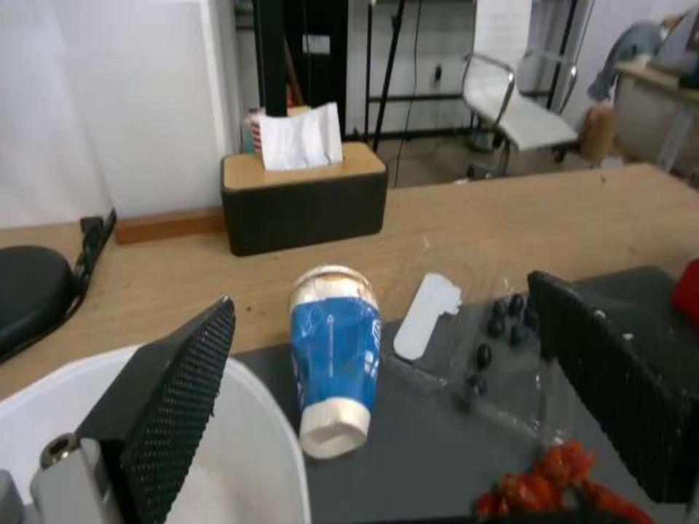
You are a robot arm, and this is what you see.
Prompt: Estimate the distance from the camera to the surface at <486, 109>. [millimetres] Answer in JSON.
Response: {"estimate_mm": 1861}

Prompt: Estimate the distance from the camera to the white round bowl @ <248, 437>. [millimetres] Answer in JSON.
Response: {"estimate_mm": 230}

Prompt: Estimate the distance from the camera to the surface at <473, 453>. [millimetres] Answer in JSON.
Response: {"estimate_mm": 306}

Prompt: Estimate the distance from the camera to the black tissue box @ <303, 192>. [millimetres] Answer in JSON.
Response: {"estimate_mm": 456}

Prompt: Estimate the distance from the camera to the blue-and-white paper cup @ <336, 356>. [millimetres] Answer in JSON.
Response: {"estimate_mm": 284}

